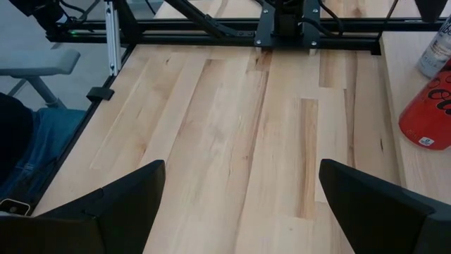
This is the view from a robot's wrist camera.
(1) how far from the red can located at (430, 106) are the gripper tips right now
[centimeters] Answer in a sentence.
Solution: The gap from the gripper tips to the red can located at (430, 106) is around 25.9 centimeters.
